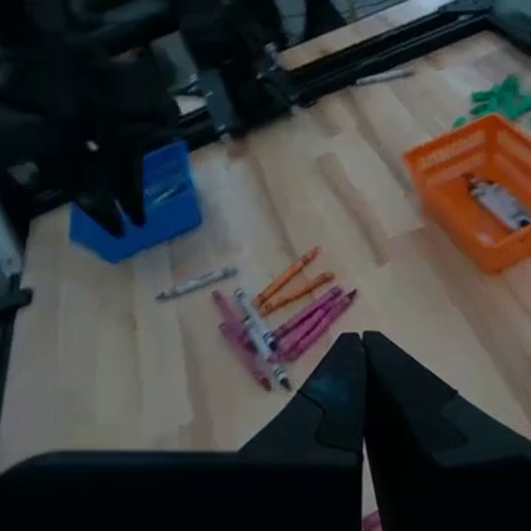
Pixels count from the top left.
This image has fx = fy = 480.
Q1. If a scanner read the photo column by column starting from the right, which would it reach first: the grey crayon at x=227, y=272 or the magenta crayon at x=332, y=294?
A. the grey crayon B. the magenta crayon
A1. B

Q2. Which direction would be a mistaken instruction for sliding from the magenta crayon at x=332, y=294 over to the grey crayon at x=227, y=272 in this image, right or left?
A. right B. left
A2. A

